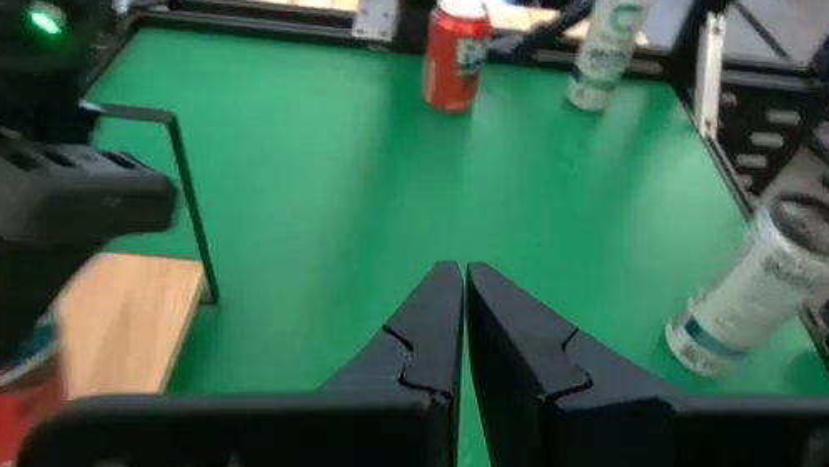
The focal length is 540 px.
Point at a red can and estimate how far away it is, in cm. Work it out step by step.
Position in the image: (461, 27)
Opposite edges: (427, 48), (485, 57)
Size in the image = √((485 − 427)² + (57 − 48)²) = 59 px
Physical size ≈ 6.4 cm
Depth = focal length × physical size / size in the image = 540 × 6.4 / 59 = 58.6 cm
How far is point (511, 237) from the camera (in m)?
0.513
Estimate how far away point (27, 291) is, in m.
0.214
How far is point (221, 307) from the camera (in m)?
0.428
